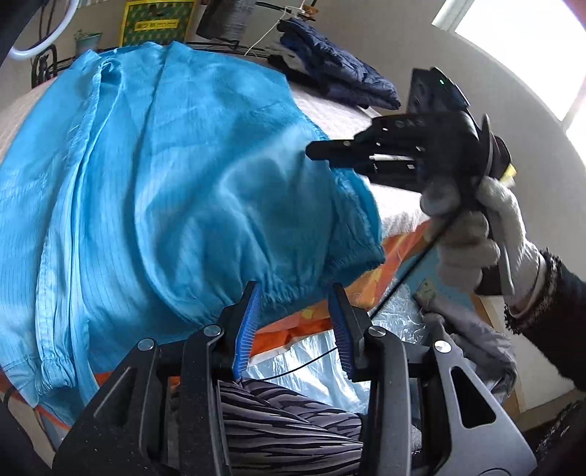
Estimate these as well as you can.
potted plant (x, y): Not found.
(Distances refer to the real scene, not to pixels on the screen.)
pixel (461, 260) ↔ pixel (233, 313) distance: 14.8cm.
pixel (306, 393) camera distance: 37.2cm.
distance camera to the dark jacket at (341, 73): 38.0cm.
